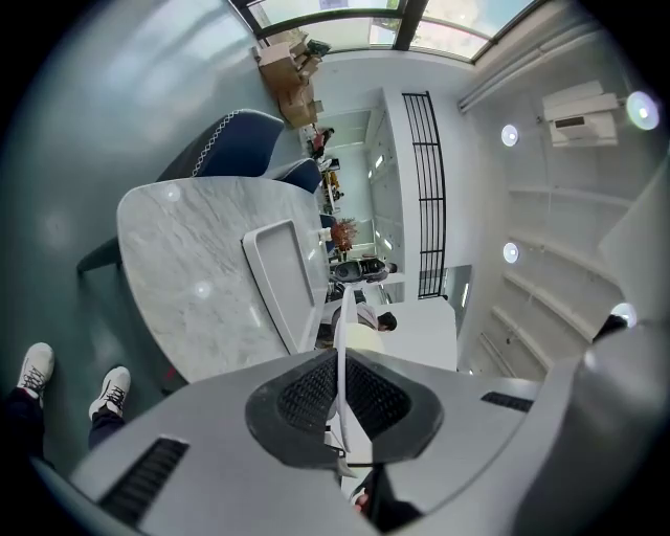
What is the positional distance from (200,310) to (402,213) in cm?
441.8

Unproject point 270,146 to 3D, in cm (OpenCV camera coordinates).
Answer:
(-19.7, -36.5, 37.7)

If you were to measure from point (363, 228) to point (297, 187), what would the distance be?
20.456 ft

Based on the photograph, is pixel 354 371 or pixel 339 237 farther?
pixel 339 237

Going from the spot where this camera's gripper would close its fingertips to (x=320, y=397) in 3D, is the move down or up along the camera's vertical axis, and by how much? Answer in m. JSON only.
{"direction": "down", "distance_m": 0.024}

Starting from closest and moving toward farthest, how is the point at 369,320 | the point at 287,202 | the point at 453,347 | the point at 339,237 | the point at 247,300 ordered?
the point at 247,300 → the point at 287,202 → the point at 339,237 → the point at 369,320 → the point at 453,347

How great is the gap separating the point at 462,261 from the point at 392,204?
108.41 inches

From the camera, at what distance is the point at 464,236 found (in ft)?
12.481

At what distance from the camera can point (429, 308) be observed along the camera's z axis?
4.056 m

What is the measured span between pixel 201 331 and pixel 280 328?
0.208 meters

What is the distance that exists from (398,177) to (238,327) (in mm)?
4466

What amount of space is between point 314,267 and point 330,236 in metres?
0.296

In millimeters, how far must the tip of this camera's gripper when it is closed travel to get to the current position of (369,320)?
1489

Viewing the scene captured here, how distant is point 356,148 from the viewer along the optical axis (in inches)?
211.32

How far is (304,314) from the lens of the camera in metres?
0.548

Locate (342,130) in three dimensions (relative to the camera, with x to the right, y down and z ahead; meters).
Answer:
(0.194, -5.052, 4.649)

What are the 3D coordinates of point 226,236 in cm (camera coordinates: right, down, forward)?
(-20.1, -6.1, 25.1)

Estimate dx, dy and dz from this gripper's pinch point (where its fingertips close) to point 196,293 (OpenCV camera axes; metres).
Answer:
(-0.207, -0.020, 0.069)

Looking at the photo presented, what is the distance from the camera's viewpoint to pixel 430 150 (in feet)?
10.196

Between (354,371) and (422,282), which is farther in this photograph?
(422,282)

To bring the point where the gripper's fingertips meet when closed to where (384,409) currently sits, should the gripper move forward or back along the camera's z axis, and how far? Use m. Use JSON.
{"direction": "back", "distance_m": 0.048}

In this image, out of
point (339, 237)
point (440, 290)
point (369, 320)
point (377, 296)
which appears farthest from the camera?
point (377, 296)

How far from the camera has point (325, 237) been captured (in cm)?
101.5

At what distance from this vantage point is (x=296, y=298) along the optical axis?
513mm

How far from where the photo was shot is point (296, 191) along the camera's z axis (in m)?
0.657

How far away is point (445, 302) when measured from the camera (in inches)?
164.27

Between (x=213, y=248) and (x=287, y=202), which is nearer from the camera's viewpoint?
(x=213, y=248)
